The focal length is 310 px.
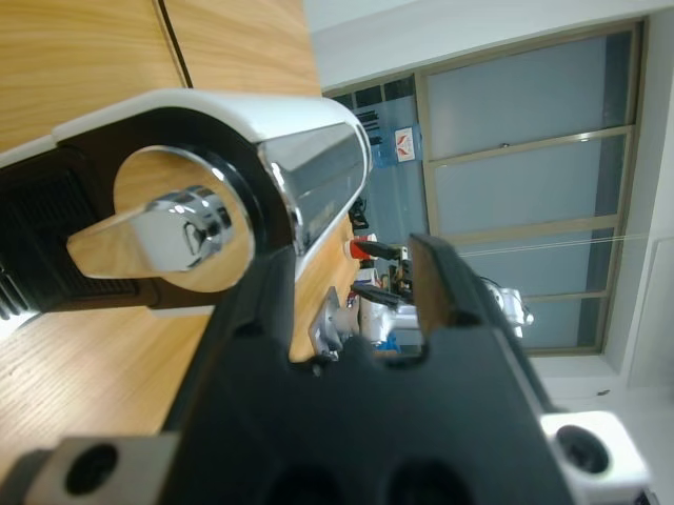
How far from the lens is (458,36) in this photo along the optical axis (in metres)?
1.780

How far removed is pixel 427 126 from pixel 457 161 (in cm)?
36.6

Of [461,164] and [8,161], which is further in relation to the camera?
[461,164]

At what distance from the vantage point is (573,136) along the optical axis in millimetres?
2272

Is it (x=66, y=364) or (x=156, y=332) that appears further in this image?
(x=156, y=332)

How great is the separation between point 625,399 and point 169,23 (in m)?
3.674

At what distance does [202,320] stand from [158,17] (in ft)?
1.101

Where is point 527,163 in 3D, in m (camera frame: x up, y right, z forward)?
(0.847, 1.417, 2.421)

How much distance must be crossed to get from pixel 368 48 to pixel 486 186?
1.371 meters

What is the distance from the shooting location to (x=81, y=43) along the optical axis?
249mm

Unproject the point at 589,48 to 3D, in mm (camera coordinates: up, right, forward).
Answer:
(1501, 1641, 2035)

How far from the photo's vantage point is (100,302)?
7.18 inches

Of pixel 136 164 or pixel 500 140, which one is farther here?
pixel 500 140

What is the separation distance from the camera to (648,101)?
6.335ft

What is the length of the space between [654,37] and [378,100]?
5.627 feet

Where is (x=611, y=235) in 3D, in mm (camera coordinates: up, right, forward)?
(307, 2179, 2529)

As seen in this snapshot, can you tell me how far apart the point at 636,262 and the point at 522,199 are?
927 millimetres

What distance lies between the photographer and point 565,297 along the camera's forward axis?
284.1 centimetres

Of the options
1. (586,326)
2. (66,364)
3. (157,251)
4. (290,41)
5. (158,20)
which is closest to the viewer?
(157,251)

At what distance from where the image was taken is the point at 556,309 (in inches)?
114.70

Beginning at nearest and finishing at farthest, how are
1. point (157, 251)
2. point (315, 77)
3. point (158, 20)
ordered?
1. point (157, 251)
2. point (158, 20)
3. point (315, 77)

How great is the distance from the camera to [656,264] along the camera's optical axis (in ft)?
7.109

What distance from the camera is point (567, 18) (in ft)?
5.386
